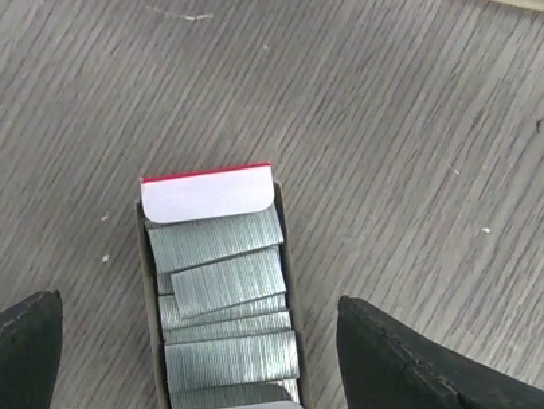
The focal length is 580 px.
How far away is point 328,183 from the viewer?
17.3cm

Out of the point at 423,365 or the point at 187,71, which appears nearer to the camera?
the point at 423,365

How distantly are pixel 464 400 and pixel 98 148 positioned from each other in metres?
0.124

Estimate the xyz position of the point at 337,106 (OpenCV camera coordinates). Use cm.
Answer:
(1.9, -2.9, 17.7)

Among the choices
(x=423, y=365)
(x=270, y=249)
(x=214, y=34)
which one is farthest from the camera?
(x=214, y=34)

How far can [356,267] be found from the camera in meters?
0.171

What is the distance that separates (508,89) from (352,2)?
0.053 m

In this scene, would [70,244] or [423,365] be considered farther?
[70,244]

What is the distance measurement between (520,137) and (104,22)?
0.129 meters

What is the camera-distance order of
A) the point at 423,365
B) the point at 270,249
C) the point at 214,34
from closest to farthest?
the point at 423,365, the point at 270,249, the point at 214,34

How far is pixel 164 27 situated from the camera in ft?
0.576

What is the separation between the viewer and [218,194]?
6.09 inches

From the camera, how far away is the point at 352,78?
7.04 inches

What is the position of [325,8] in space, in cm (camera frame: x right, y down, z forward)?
(1.6, -5.9, 18.1)

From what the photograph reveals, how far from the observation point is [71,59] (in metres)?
0.171

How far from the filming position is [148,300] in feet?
0.530

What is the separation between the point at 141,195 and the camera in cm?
15.4

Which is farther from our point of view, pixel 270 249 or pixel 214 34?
pixel 214 34

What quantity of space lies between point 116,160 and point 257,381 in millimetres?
75

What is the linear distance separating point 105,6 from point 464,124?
0.113 metres

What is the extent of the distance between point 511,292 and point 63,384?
13.1 centimetres

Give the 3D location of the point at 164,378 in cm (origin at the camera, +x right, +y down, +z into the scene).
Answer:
(-3.0, 4.8, 15.4)

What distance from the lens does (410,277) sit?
172 mm
